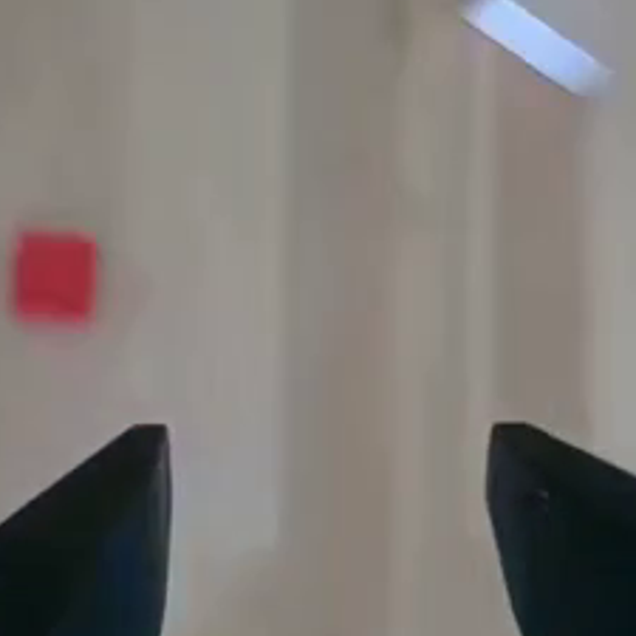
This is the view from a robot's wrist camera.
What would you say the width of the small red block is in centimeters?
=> 3.1 cm
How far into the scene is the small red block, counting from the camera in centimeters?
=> 35.6 cm
